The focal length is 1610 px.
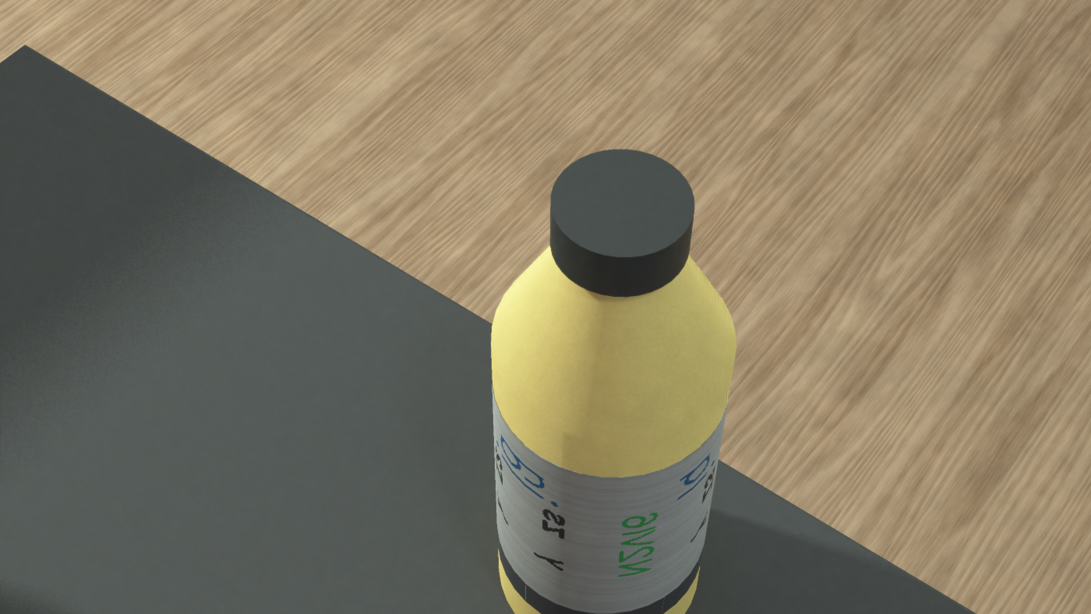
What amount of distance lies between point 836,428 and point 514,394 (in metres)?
1.276

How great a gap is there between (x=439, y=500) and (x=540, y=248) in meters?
1.275

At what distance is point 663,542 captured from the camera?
0.396 meters

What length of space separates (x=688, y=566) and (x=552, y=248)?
12.0 cm

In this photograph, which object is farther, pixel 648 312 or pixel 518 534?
pixel 518 534

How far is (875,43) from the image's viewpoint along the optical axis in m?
1.939

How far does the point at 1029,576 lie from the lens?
1497 mm

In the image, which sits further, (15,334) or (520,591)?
(15,334)

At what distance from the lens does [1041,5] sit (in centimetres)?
198.1

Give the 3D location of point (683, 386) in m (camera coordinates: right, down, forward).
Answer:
(0.030, 0.018, 0.352)

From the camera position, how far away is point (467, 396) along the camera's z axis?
49.0 centimetres

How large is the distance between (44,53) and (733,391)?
3.043 feet

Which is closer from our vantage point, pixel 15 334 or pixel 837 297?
pixel 15 334

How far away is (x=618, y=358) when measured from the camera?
34.4 cm

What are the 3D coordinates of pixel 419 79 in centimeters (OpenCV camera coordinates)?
(-14.9, -26.8, 189.5)

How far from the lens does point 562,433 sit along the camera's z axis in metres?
0.356

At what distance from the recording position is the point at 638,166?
0.339 meters

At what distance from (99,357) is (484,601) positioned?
0.483 feet

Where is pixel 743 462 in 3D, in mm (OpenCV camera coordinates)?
(194, 152, 1572)

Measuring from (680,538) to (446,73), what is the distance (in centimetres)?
154.6

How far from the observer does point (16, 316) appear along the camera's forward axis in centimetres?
50.8

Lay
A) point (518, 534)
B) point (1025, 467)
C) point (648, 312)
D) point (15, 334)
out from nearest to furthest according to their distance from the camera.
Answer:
1. point (648, 312)
2. point (518, 534)
3. point (15, 334)
4. point (1025, 467)

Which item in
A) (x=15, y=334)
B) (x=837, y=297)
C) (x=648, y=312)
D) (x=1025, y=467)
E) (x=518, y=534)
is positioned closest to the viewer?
(x=648, y=312)
